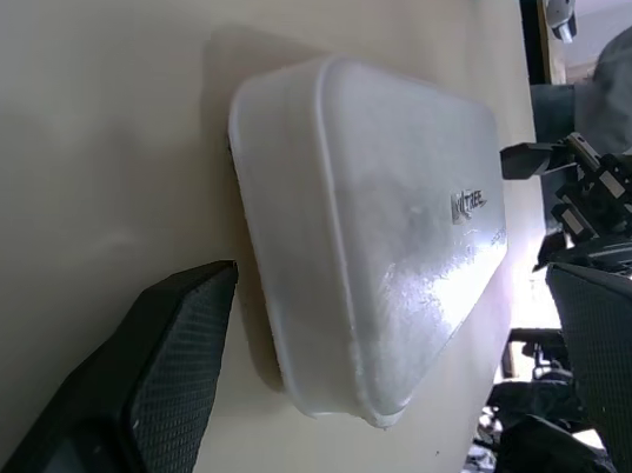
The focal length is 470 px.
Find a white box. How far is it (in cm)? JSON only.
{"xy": [370, 177], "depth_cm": 9.8}
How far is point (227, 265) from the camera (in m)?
0.087
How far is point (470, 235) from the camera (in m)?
0.171
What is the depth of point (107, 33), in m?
0.082
